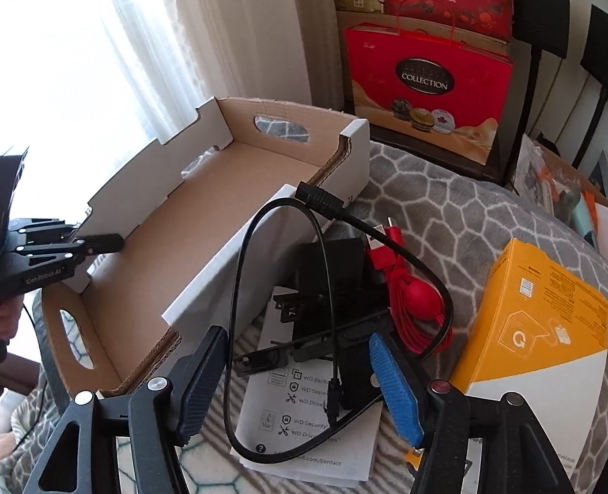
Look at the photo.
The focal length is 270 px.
Measured in 3D, the distance from the folded leaflet at (306, 426) to the pale curtain at (226, 33) is 48 centimetres.
Measured in 3D, the distance from pixel (281, 33) to the red gift bag at (429, 86) is 29 centimetres.
Measured in 3D, the distance from pixel (343, 446) to pixel (121, 398) is 11 centimetres.
Measured in 3D, the distance from pixel (151, 104) to pixel (350, 112) is 47 centimetres.
